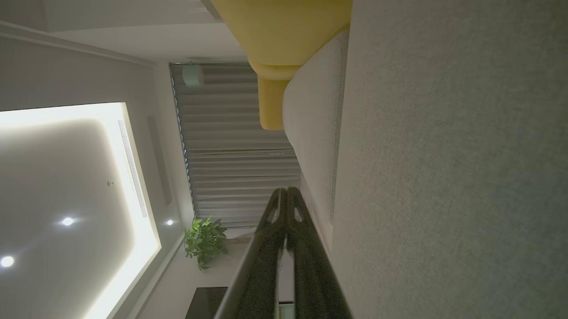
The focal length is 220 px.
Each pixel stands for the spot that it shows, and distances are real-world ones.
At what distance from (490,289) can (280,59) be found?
129.6 cm

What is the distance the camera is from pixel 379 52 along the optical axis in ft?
0.76

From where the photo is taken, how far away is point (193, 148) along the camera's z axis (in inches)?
150.30

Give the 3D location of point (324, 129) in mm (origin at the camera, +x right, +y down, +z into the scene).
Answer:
(111, -133, 609)

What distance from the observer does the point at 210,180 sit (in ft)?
13.18

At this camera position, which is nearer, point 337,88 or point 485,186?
point 485,186

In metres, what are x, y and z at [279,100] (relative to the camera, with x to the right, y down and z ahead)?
(-0.066, -0.958, 2.727)

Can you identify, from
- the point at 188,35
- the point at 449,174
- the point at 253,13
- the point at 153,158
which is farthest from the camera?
the point at 153,158

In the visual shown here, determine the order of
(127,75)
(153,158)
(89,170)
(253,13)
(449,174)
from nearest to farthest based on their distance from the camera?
(449,174)
(253,13)
(89,170)
(127,75)
(153,158)

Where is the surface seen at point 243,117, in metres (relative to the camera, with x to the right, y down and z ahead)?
(-0.689, -1.008, 3.655)

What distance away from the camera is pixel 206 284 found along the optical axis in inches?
120.53

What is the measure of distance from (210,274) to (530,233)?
3.65m

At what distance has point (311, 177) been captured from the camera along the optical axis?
766mm

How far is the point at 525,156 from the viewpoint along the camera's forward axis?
0.10 metres

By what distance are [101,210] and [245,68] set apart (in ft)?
9.04

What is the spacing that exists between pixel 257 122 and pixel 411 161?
365.8 centimetres

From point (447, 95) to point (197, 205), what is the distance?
14.606 feet

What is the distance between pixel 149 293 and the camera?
287.2 cm

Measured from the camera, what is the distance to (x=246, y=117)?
3.66 m

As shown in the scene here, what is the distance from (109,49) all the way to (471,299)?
355.7cm

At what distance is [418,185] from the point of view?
173 mm

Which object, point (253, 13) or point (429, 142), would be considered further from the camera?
point (253, 13)
